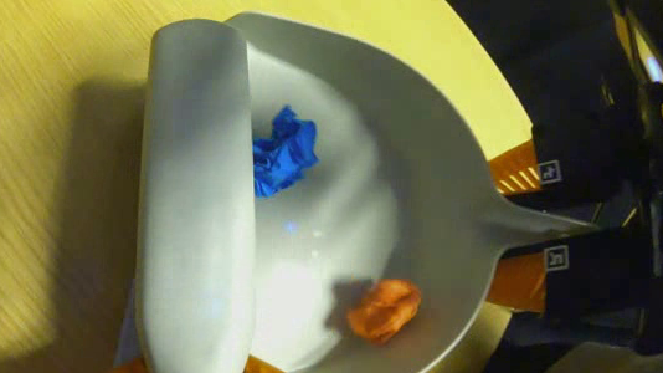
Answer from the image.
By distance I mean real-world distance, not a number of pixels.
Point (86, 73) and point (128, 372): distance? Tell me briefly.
15.8 centimeters or so.
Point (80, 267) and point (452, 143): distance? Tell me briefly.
20.2 centimeters or so.
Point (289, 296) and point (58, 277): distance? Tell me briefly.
10.7 centimeters or so.
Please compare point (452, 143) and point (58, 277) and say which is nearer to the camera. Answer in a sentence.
That's point (58, 277).
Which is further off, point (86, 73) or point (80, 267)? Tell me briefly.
Probably point (86, 73).
